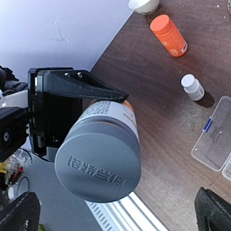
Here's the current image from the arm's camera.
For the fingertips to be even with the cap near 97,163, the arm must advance 17mm.
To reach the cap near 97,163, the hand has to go left.
